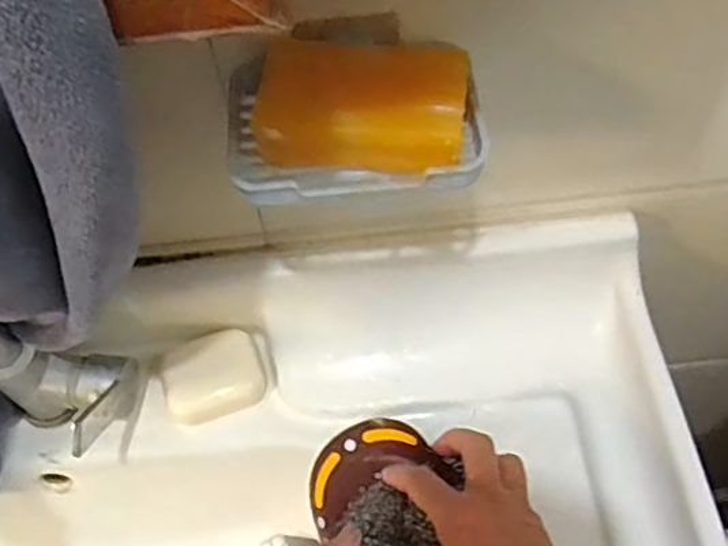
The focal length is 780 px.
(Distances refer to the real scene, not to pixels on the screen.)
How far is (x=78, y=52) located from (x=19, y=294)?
169mm

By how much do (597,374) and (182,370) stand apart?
12.19 inches

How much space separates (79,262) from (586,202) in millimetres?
365

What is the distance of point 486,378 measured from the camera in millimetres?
590

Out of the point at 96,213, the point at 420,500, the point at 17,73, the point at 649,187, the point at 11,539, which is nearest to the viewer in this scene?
the point at 17,73

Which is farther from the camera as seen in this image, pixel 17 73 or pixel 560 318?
pixel 560 318

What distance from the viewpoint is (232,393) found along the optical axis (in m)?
0.59

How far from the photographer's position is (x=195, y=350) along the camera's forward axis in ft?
1.93

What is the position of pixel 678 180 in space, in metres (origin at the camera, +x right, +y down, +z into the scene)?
(0.223, -0.065, 0.551)

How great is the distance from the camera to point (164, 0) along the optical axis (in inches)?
9.49

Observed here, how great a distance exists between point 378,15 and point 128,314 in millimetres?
297

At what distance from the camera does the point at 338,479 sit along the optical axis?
0.57m

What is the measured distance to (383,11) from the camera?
16.48 inches

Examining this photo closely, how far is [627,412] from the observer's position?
55.7 centimetres

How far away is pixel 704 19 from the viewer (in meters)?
0.44

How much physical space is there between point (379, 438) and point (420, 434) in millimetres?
34

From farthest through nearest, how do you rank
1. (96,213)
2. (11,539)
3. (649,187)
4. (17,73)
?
1. (11,539)
2. (649,187)
3. (96,213)
4. (17,73)

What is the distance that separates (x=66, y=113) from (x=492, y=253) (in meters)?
0.38

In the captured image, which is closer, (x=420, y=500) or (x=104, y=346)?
(x=420, y=500)

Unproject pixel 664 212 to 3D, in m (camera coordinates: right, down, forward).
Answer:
(0.224, -0.045, 0.579)

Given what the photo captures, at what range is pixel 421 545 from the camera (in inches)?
19.67

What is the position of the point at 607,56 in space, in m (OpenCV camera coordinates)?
(0.143, -0.127, 0.458)

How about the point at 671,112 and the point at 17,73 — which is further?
the point at 671,112
